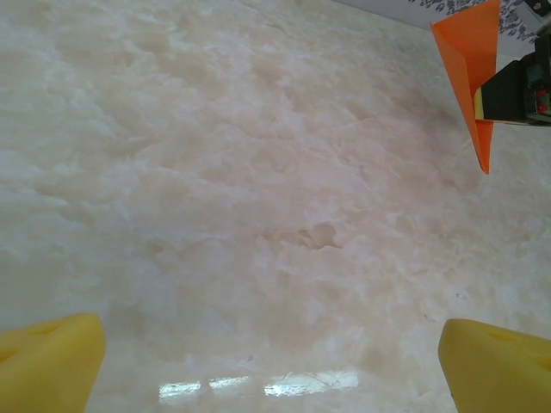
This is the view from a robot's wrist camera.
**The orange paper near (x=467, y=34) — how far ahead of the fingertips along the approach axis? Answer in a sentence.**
Ignoring sideways offset, the orange paper near (x=467, y=34) is ahead of the fingertips along the approach axis by 34.3 centimeters.

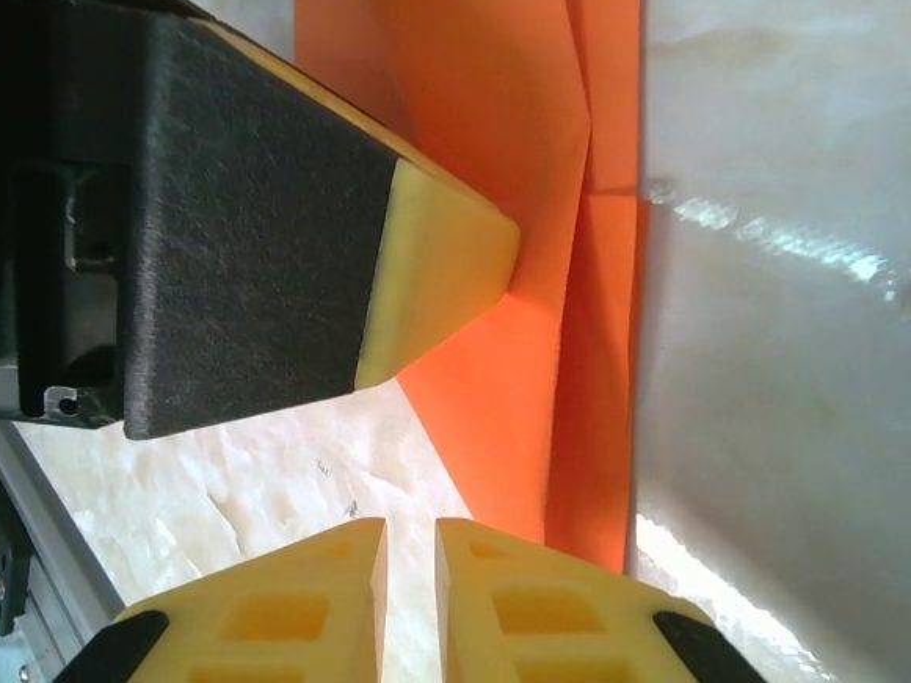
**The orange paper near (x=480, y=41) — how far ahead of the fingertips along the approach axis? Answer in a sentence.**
Ignoring sideways offset, the orange paper near (x=480, y=41) is ahead of the fingertips along the approach axis by 6.8 centimeters.

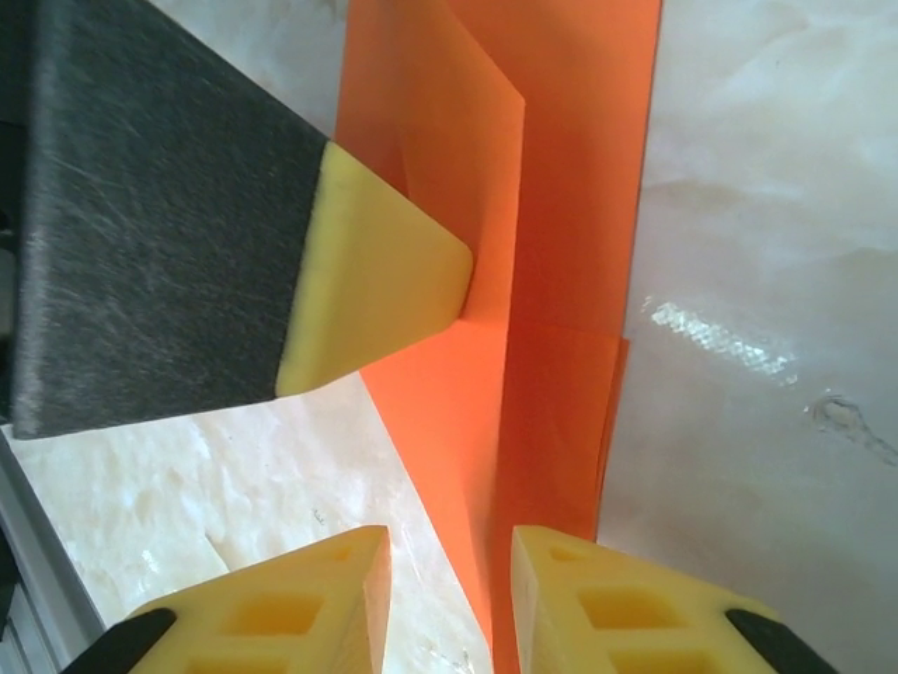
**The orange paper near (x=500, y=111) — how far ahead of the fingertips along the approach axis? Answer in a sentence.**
Ignoring sideways offset, the orange paper near (x=500, y=111) is ahead of the fingertips along the approach axis by 7.3 centimeters.

